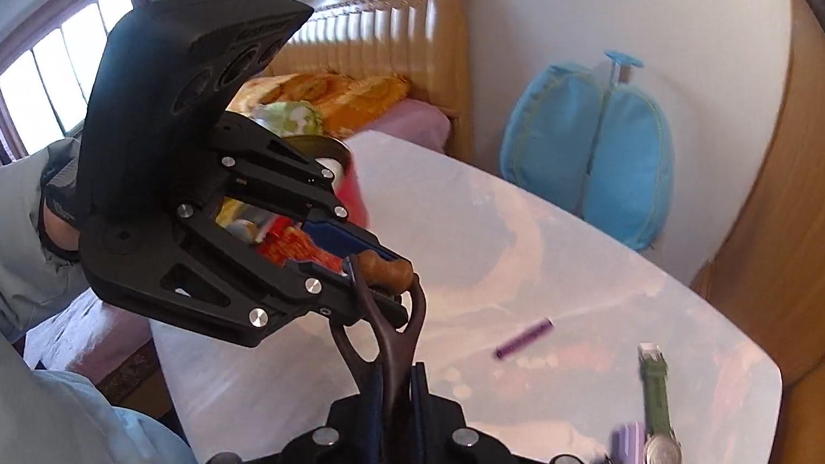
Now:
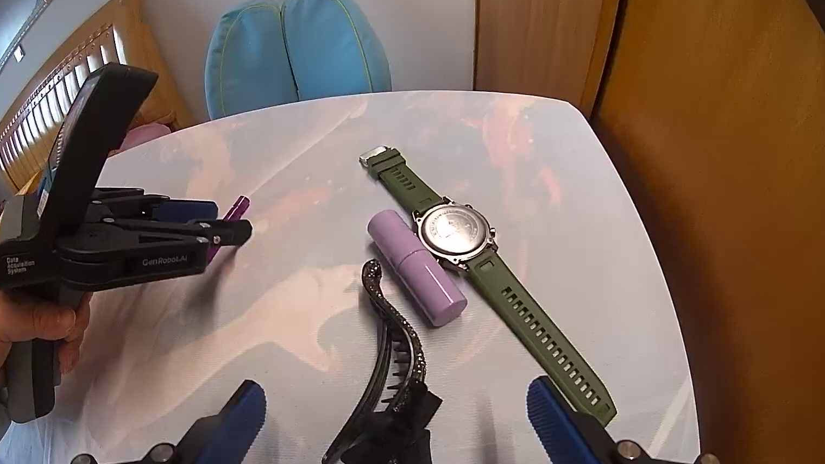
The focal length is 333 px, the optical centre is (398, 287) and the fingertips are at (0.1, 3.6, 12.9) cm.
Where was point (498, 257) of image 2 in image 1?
out of view
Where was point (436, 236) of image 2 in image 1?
[651, 458]
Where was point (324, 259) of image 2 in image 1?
[582, 425]
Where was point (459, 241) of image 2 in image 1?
out of view
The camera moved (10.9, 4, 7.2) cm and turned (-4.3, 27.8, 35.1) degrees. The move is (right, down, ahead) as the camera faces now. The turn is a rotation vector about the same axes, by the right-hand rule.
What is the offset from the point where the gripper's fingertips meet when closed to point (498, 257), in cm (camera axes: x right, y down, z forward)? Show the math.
In image 1: out of view, so can't triangulate
Estimated depth ≈ 18.9 cm
Right of the camera ≈ 5.8 cm
Down from the camera ≈ -1.8 cm
From the fingertips = (right, down, depth) - fingertips = (5.8, -1.8, 18.9) - (0.1, 3.6, 12.9) = (5.7, -5.4, 6.0) cm
Between the fingers? no
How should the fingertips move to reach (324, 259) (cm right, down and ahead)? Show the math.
In image 1: (582, 425)
Lens distortion: too large to triangulate
Estimated depth ≈ 20.9 cm
Right of the camera ≈ -4.8 cm
Down from the camera ≈ -1.8 cm
From the fingertips = (right, down, depth) - fingertips = (-4.8, -1.8, 20.9) - (0.1, 3.6, 12.9) = (-4.9, -5.4, 8.0) cm
Between the fingers? no
